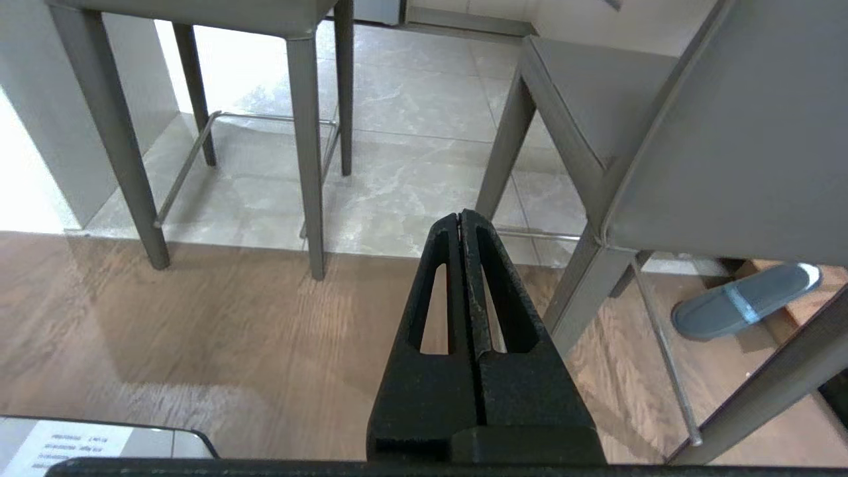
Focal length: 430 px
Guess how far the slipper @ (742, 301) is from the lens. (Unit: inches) Depth: 37.9 in.
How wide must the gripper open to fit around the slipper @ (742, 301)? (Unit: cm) My estimate is 10.4 cm.
